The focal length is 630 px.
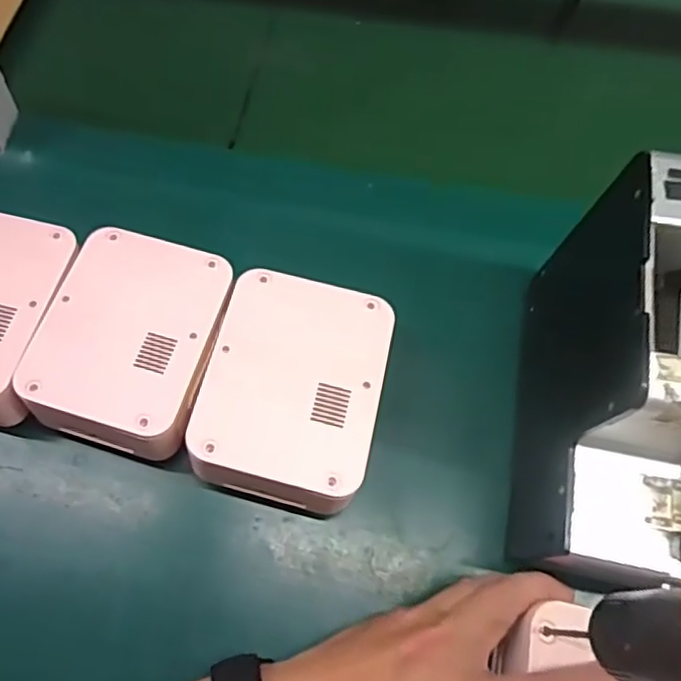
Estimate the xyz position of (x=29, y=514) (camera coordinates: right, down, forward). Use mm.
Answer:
(-194, 108, 359)

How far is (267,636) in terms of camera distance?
0.354 metres

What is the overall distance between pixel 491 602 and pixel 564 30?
491 millimetres

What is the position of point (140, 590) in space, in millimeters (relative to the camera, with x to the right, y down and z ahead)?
(-120, 148, 351)

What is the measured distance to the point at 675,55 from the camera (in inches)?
22.73

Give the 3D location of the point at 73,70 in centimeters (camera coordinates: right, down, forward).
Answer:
(-25.9, -25.9, 57.6)

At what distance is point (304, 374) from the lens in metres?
0.358

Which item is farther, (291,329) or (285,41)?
(285,41)

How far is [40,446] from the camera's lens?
14.96 inches

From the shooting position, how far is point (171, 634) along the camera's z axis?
1.131ft

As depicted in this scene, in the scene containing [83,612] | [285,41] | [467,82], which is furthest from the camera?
[467,82]

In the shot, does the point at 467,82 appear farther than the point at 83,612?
Yes

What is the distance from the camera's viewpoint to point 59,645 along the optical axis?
0.332 m

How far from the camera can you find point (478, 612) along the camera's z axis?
310 mm

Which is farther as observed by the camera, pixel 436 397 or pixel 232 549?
pixel 436 397

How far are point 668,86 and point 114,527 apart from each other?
1.853 feet

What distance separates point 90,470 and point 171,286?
0.128 meters

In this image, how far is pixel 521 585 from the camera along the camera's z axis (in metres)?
0.328

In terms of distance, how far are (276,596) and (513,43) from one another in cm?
50.7

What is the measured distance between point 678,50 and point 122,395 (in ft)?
1.739

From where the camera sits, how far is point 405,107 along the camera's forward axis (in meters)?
0.607

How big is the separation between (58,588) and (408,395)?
0.816ft

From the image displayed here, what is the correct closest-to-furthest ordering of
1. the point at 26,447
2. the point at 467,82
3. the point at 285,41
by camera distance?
the point at 26,447 → the point at 285,41 → the point at 467,82
